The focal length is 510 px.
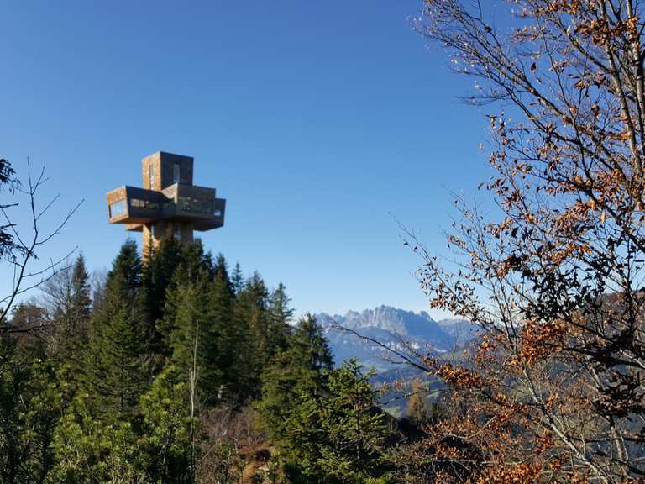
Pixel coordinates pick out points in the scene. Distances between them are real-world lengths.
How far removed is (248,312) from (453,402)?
30.6 m

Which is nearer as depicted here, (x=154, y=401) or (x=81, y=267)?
(x=154, y=401)

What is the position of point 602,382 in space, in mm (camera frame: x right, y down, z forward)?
(4912, 2467, 9008)

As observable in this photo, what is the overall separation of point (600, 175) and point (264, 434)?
26.7 metres

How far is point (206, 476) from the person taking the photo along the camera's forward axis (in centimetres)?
1349

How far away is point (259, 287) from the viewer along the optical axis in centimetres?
5219

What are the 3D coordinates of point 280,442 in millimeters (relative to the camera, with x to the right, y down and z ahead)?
(-1801, 8677, 22250)

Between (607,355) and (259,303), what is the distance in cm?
4581

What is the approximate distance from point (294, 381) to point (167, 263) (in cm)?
3024

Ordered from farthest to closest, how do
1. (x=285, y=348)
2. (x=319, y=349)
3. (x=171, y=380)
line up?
(x=285, y=348)
(x=319, y=349)
(x=171, y=380)

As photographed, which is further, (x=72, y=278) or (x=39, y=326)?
(x=72, y=278)

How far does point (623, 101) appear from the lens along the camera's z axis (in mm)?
5020

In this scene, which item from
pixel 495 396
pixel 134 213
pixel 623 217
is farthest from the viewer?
pixel 134 213

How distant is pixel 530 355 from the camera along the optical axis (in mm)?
5562

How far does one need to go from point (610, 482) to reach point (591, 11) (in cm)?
477

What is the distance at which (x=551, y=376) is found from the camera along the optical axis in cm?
995

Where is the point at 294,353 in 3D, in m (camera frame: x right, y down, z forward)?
(-1.31, 5.16, 23.83)

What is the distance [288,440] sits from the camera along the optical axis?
797 inches

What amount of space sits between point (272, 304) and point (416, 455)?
35.0 metres

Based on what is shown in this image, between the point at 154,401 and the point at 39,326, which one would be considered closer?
the point at 39,326

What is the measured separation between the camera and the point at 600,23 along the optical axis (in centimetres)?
471

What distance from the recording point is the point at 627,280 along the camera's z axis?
469 cm

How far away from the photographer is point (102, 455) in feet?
33.0
